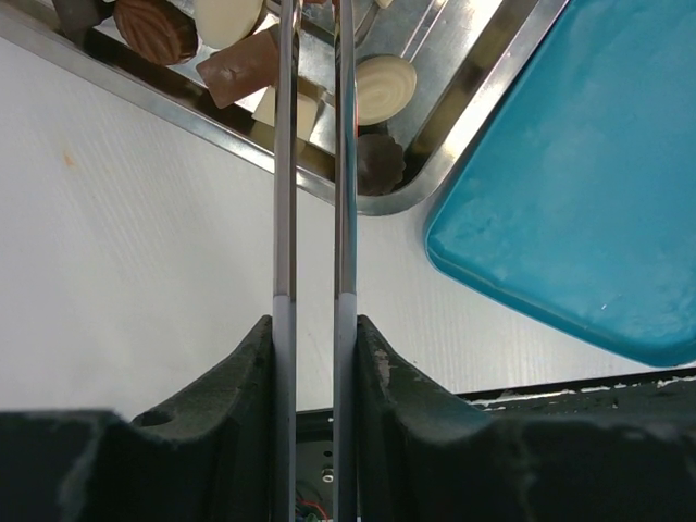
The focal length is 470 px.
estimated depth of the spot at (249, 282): 27.5 cm.
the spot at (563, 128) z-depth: 22.4 cm.
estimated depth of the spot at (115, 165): 23.9 cm.
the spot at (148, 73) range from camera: 21.0 cm.
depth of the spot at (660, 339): 28.9 cm.
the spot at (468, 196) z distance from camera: 24.3 cm.
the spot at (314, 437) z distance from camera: 33.7 cm.
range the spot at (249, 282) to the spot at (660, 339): 24.7 cm.
